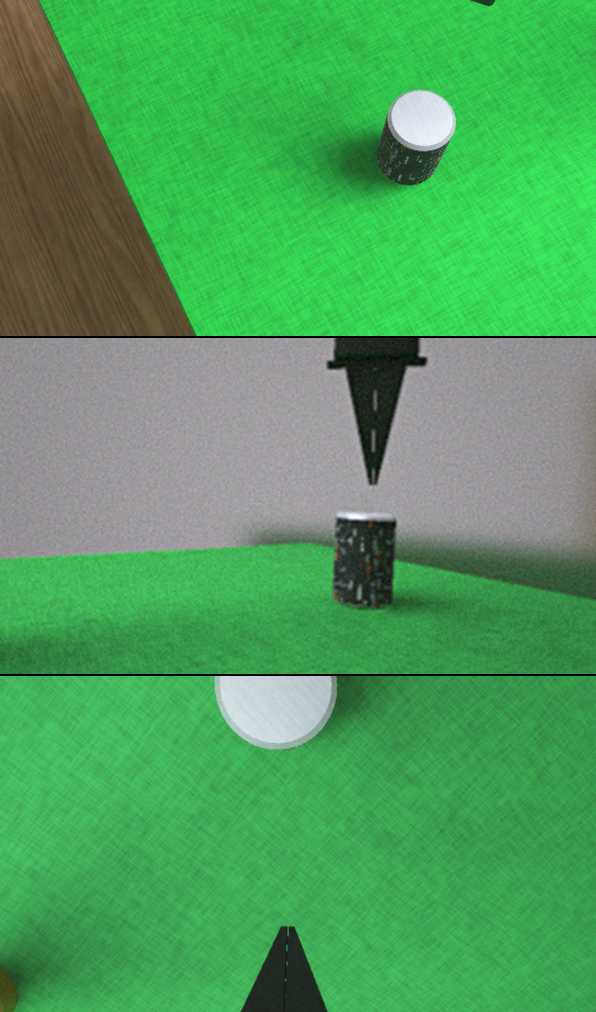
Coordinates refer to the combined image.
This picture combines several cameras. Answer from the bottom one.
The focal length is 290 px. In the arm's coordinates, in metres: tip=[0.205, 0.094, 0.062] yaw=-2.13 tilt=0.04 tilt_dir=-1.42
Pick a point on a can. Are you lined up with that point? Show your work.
Can: pixel (275, 685)
Where the gripper would land: (286, 849)
Gap right in the picture ≈ -0.004 m
Gap up in the picture ≈ 0.139 m
Picture right, in the arm's axes = (cos(yaw), sin(yaw)) = (cos(-2.13), sin(-2.13)) = (-0.531, -0.848)
Picture up, in the arm's axes = (-sin(yaw), cos(yaw)) = (0.848, -0.531)
Move = gap right × picture right + gap up × picture up = -0.004 × (-0.531, -0.848) + 0.139 × (0.848, -0.531) = (0.120, -0.070) m
Target = tip + move = (0.205, 0.094) + (0.120, -0.070) = (0.325, 0.024) m
Length of the move = √(0.120² + (-0.070)²) = 0.139 m
Lined up (within 0.02 m)? 0.139 ≥ 0.02, so no
